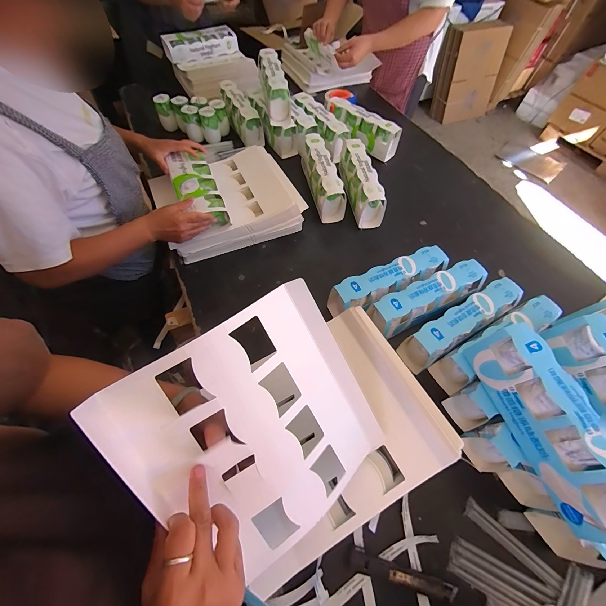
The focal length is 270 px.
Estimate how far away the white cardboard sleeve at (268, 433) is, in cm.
31.7
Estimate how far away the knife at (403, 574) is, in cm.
41.5
